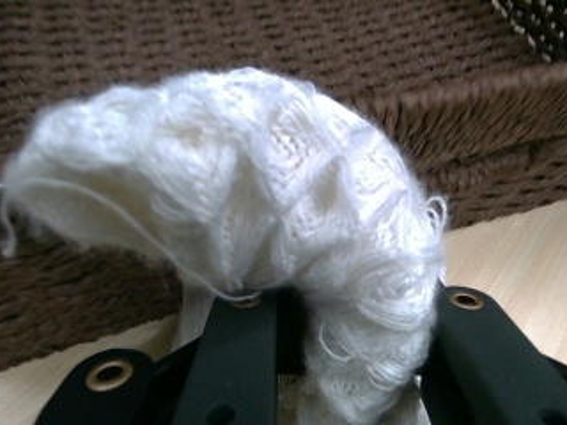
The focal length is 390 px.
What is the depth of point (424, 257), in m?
0.065
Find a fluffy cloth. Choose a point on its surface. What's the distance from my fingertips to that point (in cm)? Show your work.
Where the fingertips would meet: pixel (330, 238), depth ~ 11.4 cm
Fluffy cloth: pixel (215, 172), depth ~ 6.0 cm
Forward = object depth - fingertip depth = 6.0 - 11.4 = -5.4 cm
Right of the fingertips ~ -2.3 cm
Down from the fingertips ~ -1.4 cm
Straight-line distance = sqrt(forward**2 + right**2 + down**2) = sqrt((-5.4)**2 + (-2.3)**2 + (-1.4)**2) = 6.0 cm
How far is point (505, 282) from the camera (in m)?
0.199
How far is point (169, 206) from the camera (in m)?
0.062
